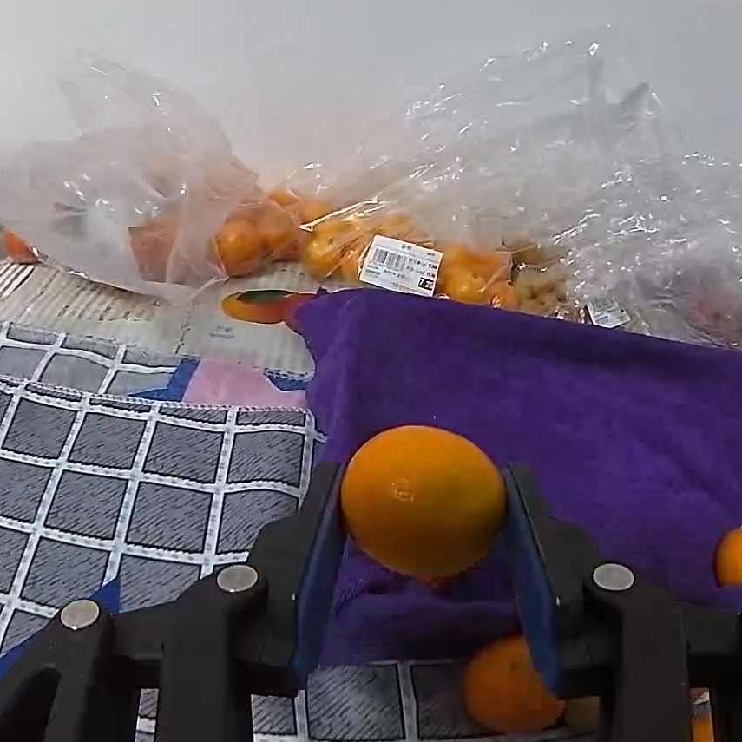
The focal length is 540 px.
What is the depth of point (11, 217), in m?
0.20
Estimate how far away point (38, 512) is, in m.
0.19
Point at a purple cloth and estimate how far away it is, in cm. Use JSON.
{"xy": [659, 445], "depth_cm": 31.5}
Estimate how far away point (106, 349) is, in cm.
27.5
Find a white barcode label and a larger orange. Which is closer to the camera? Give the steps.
White barcode label: at (395, 265), depth ≈ 37.7 cm
Larger orange: at (423, 500), depth ≈ 9.9 cm
Compare the depths: 9.9 < 37.7
Closer: larger orange
